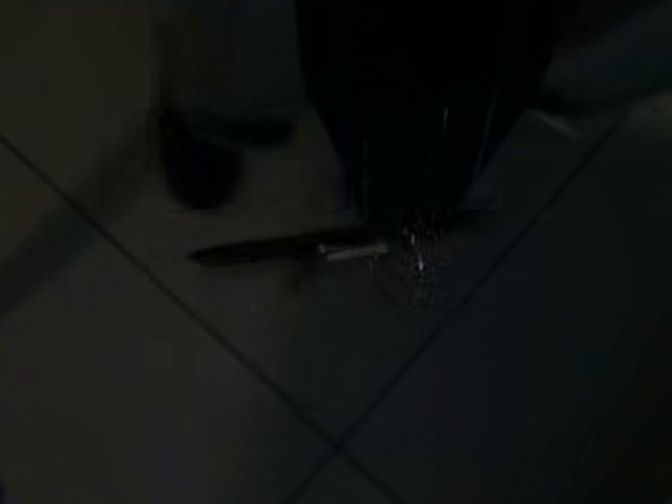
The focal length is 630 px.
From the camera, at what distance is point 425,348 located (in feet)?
2.237

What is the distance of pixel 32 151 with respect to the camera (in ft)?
2.058

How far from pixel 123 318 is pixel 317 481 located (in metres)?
0.262

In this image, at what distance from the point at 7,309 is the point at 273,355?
0.863 feet

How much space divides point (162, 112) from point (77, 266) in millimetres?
177

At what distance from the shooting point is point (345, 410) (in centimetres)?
65.9

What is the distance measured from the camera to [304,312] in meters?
0.658

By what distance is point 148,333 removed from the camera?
629 mm

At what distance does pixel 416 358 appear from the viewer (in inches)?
26.73

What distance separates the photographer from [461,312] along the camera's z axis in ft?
2.276

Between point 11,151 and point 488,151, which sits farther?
point 11,151

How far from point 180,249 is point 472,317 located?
327 millimetres

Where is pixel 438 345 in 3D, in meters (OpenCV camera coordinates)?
(0.114, 0.105, 0.685)

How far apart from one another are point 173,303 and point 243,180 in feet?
0.475

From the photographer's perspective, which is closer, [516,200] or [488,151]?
[488,151]

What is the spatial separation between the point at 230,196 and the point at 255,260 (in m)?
0.071

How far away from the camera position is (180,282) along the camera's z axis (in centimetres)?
63.8

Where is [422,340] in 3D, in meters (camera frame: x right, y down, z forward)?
(0.096, 0.099, 0.681)

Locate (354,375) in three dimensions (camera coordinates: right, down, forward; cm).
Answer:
(2.1, 13.3, 66.4)

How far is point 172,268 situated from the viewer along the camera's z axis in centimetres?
63.9
